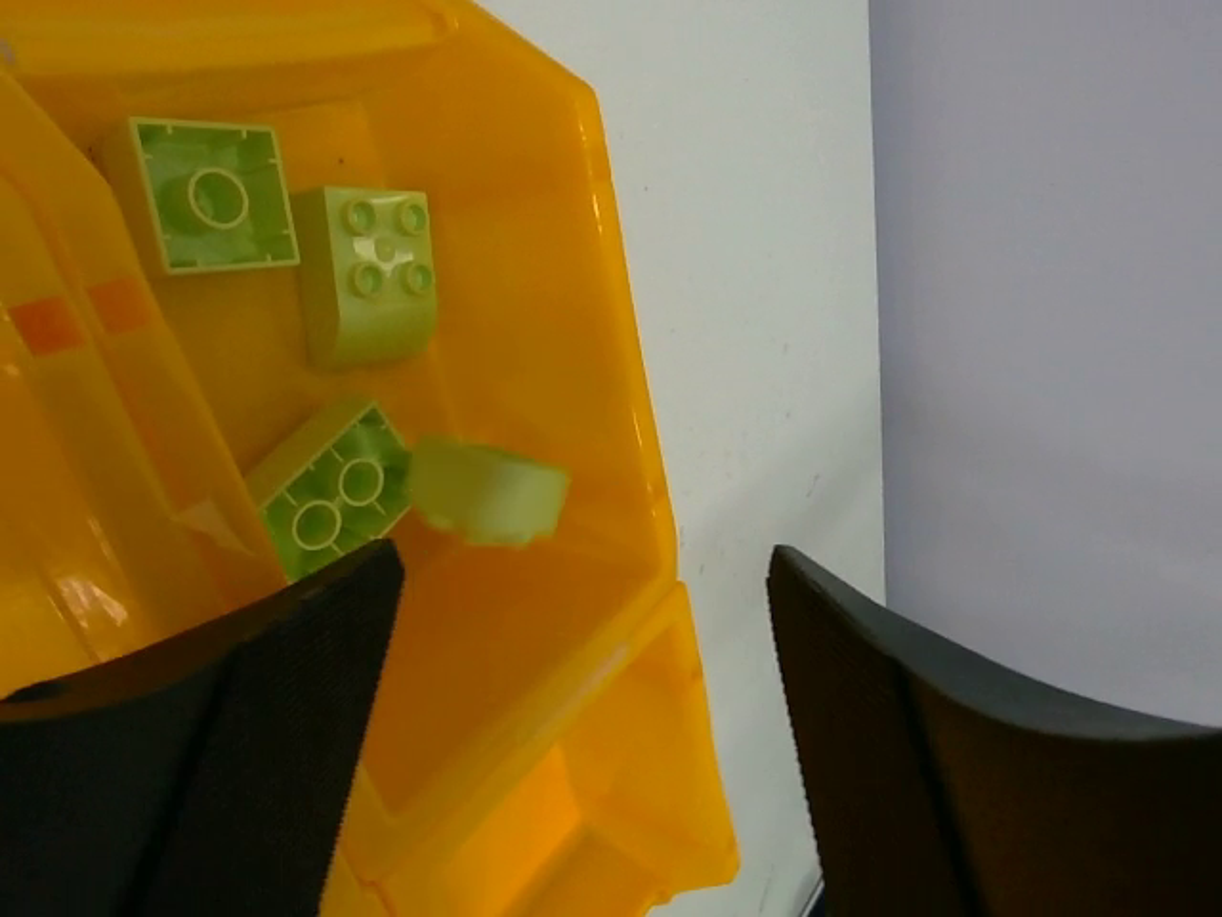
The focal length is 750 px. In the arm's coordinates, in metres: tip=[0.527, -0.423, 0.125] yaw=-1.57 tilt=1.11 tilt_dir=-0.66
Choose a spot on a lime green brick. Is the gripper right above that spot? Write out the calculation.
Lime green brick: at (485, 495)
Where the gripper would land: (357, 508)
Offset right in the image ≈ 0.017 m
Offset up in the image ≈ 0.005 m
Image right, in the arm's axes = (cos(yaw), sin(yaw)) = (cos(-1.57), sin(-1.57)) = (0.001, -1.000)
Image up, in the arm's axes = (-sin(yaw), cos(yaw)) = (1.000, 0.001)
Move = offset right × image right + offset up × image up = 0.017 × (0.001, -1.000) + 0.005 × (1.000, 0.001) = (0.005, -0.017) m
Target = tip + move = (0.527, -0.423) + (0.005, -0.017) = (0.532, -0.440) m
Distance to move = √(0.005² + (-0.017)²) = 0.018 m
Lined up (within 0.02 m)? 0.018 < 0.02, so yes
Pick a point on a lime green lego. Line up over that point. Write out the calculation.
Lime green lego: at (367, 243)
Where the gripper would land: (357, 508)
Offset right in the image ≈ 0.005 m
Offset up in the image ≈ 0.070 m
Image right, in the arm's axes = (cos(yaw), sin(yaw)) = (cos(-1.57), sin(-1.57)) = (0.001, -1.000)
Image up, in the arm's axes = (-sin(yaw), cos(yaw)) = (1.000, 0.001)
Move = offset right × image right + offset up × image up = 0.005 × (0.001, -1.000) + 0.070 × (1.000, 0.001) = (0.070, -0.005) m
Target = tip + move = (0.527, -0.423) + (0.070, -0.005) = (0.597, -0.428) m
Distance to move = √(0.070² + (-0.005)²) = 0.070 m
Already lined up (within 0.02 m)? 0.070 ≥ 0.02, so no
